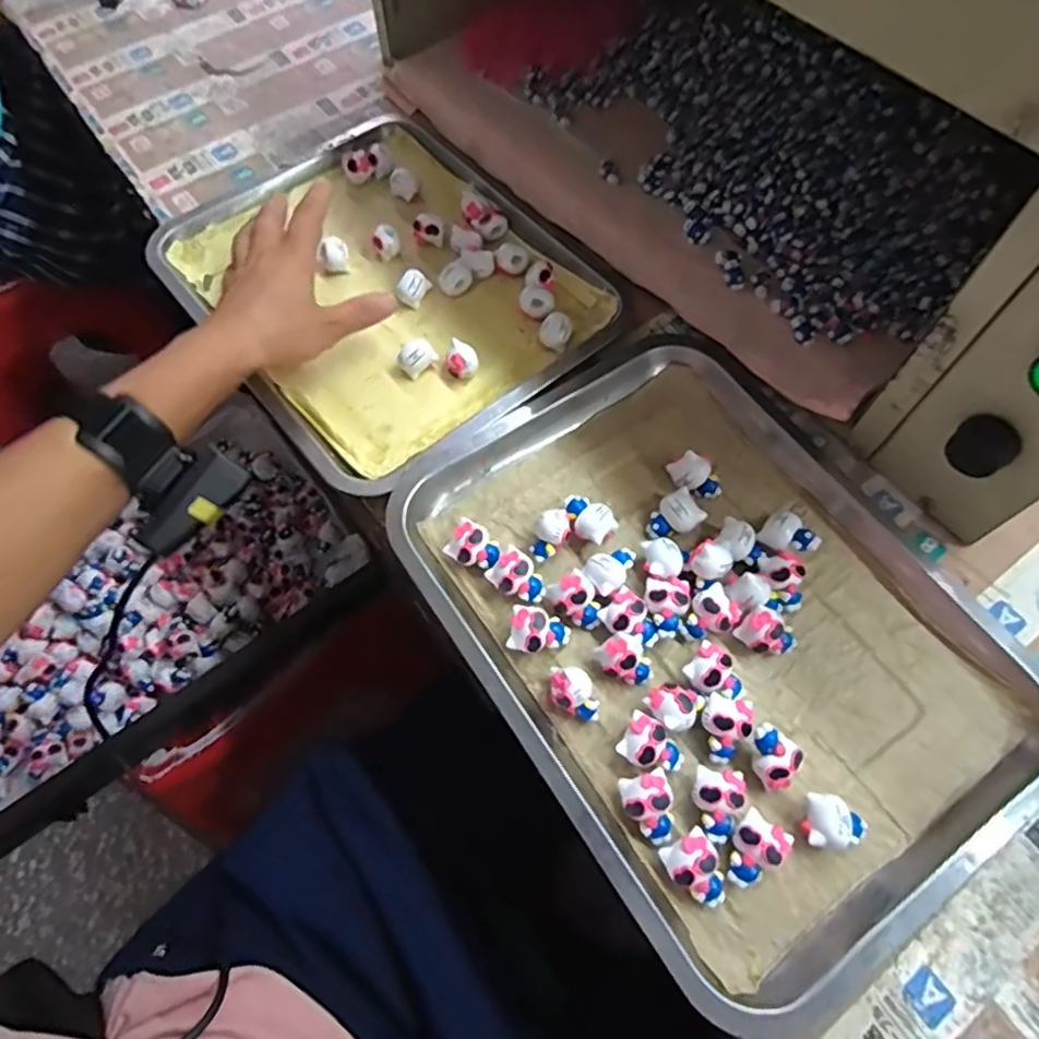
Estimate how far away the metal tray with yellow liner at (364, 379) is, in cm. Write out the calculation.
Opposite edges: (293, 166), (497, 417)
Physical span ≈ 25.0 cm
Span in pixels = √((497 − 293)² + (417 − 166)²) = 323 px
Focal length ≈ 670 px
Depth = focal length × physical span / span in pixels = 670 × 25.0 / 323 = 51.9 cm
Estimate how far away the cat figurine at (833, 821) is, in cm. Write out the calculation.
Opposite edges: (799, 825), (867, 825)
Physical span ≈ 3.6 cm
Span in pixels = 867 − 799 = 68 px
Depth = focal length × physical span / span in pixels = 670 × 3.6 / 68 = 35.5 cm
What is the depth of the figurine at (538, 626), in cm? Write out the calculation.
Opposite edges: (509, 630), (570, 630)
Physical span ≈ 3.5 cm
Span in pixels = 570 − 509 = 61 px
Depth = focal length × physical span / span in pixels = 670 × 3.5 / 61 = 38.4 cm
